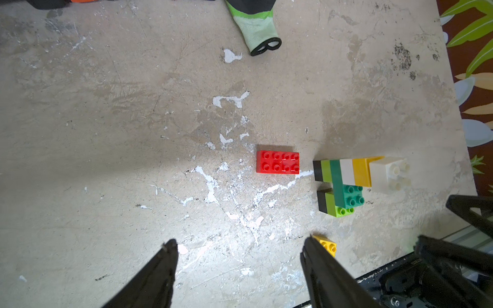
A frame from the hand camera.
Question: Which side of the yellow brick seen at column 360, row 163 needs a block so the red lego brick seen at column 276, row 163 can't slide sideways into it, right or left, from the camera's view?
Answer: Left.

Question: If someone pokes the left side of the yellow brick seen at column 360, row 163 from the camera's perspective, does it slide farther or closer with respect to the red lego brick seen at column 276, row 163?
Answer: Farther.

